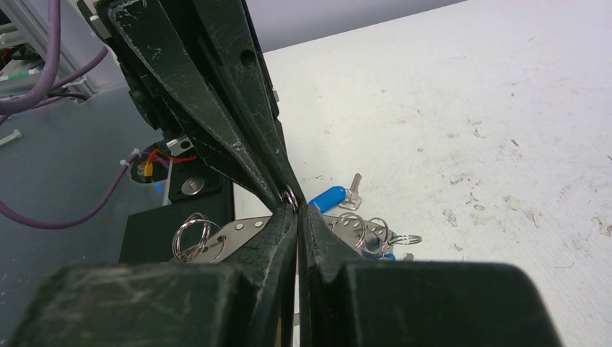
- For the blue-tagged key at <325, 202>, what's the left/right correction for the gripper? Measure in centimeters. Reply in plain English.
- In the left-right direction, the blue-tagged key at <325, 202> is displaced from the claw by 2.8 centimeters to the right.
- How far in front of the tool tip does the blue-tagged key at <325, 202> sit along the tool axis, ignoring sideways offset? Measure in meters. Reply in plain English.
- The approach-axis offset between the TCP and the blue-tagged key at <325, 202> is 0.123 meters.
